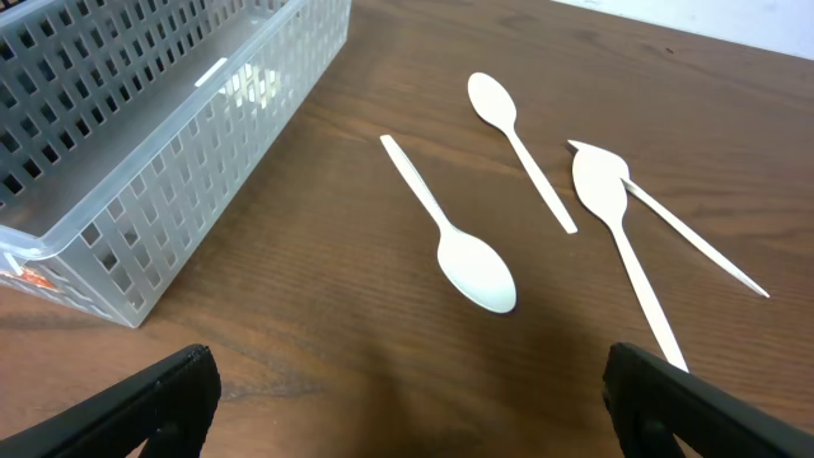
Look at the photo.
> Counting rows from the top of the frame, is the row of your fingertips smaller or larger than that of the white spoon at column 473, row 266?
Larger
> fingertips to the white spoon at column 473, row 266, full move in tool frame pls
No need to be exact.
4 cm to the right / 6 cm down / 15 cm forward
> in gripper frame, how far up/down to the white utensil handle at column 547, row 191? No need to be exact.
3 cm down
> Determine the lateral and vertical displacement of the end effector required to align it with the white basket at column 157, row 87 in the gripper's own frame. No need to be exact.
19 cm to the left / 4 cm up
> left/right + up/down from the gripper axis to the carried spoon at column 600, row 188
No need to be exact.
15 cm to the right / 3 cm down
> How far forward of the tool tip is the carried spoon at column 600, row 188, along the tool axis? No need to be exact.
23 cm
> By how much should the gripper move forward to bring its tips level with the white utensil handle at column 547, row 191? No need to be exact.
22 cm
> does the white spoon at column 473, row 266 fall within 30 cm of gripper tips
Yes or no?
Yes
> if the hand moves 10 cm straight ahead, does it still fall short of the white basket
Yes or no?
Yes
